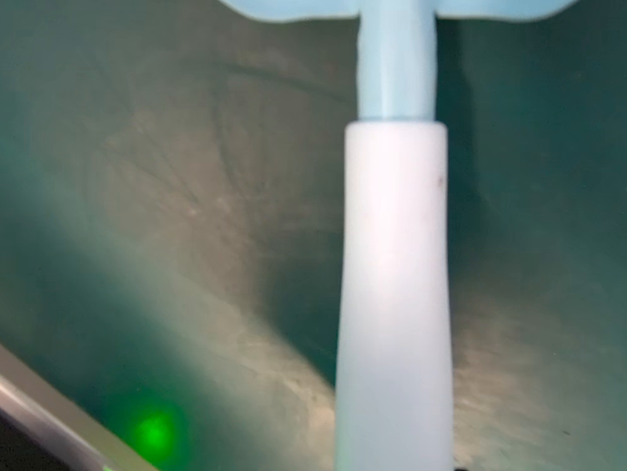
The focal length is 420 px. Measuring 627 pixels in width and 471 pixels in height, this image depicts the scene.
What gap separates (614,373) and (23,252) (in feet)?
0.501

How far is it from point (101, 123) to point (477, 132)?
0.259ft

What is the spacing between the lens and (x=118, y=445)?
140mm

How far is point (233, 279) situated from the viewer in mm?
106

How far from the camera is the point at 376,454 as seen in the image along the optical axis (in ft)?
0.234

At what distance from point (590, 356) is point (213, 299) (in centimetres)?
9.8

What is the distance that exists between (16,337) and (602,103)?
153 mm

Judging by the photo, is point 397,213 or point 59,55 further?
point 59,55

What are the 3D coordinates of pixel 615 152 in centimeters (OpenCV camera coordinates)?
(6.5, -1.7, 8.0)

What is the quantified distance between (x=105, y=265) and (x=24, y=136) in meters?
0.031

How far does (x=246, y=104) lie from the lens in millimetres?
89

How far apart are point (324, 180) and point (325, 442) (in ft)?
0.238

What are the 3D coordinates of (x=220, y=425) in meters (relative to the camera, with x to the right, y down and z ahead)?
(-0.024, 0.050, 0.127)

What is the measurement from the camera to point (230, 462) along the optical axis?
134mm

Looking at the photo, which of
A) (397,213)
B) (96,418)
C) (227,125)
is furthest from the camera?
(96,418)

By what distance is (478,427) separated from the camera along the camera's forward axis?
114mm

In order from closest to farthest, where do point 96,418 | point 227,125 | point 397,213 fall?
point 397,213 < point 227,125 < point 96,418

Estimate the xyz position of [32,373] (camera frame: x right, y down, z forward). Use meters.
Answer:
(-0.075, 0.035, 0.135)

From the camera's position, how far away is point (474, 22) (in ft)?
0.251

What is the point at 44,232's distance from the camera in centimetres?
11.3

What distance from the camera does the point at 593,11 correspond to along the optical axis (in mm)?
72

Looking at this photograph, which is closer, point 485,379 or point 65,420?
point 485,379
